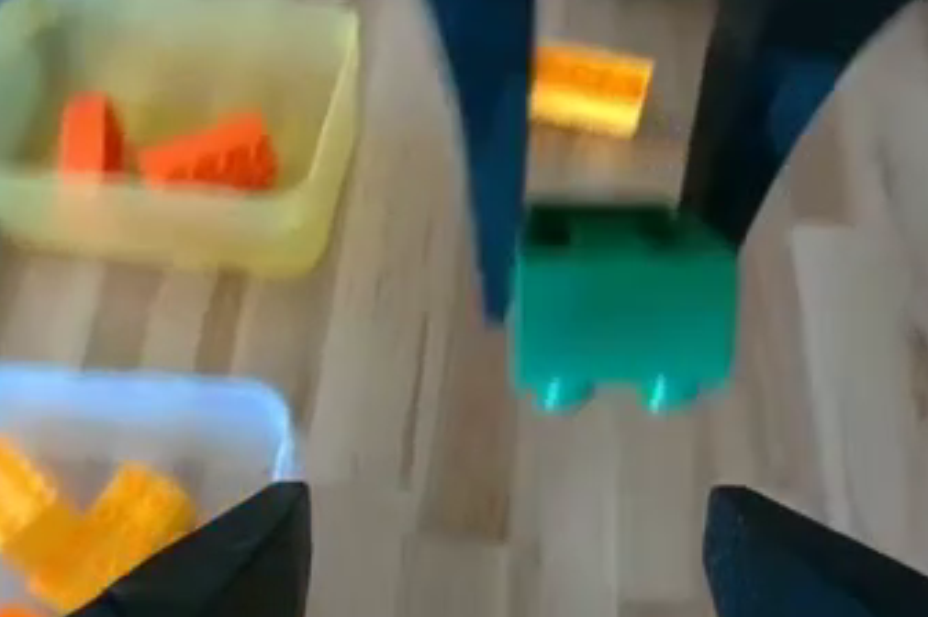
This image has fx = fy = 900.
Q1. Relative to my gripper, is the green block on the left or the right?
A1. Right

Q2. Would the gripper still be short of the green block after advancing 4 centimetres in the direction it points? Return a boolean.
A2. True

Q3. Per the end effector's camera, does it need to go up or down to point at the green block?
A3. Up

